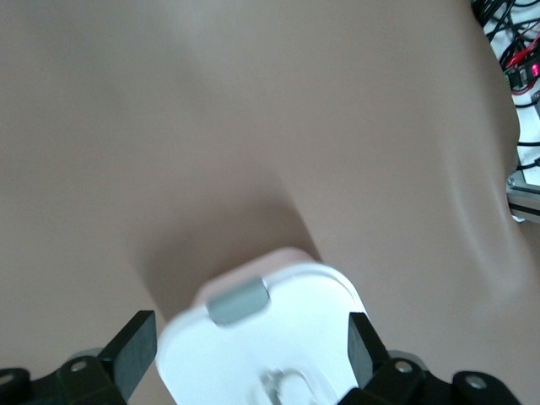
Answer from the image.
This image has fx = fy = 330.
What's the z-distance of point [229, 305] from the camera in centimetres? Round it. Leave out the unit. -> 34
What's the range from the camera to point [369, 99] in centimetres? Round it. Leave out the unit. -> 47
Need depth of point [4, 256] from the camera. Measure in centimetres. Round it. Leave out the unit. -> 47
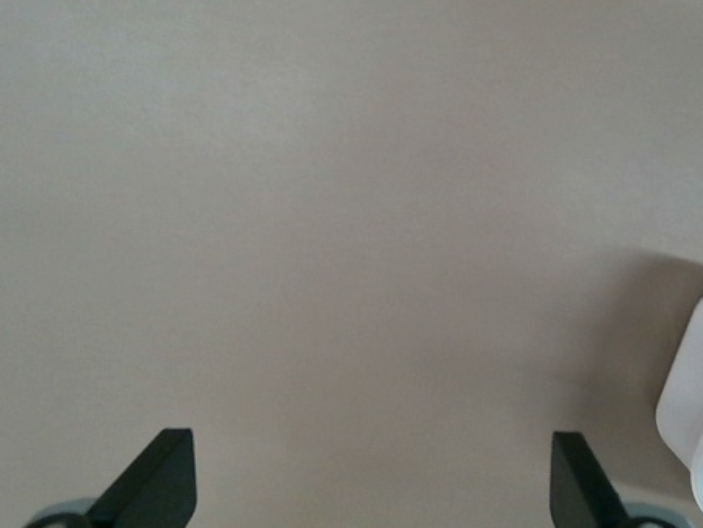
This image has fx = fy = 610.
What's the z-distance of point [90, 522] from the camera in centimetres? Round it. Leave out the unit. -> 12
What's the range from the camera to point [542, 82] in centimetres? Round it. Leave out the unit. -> 61
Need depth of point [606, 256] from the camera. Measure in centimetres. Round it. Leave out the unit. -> 63
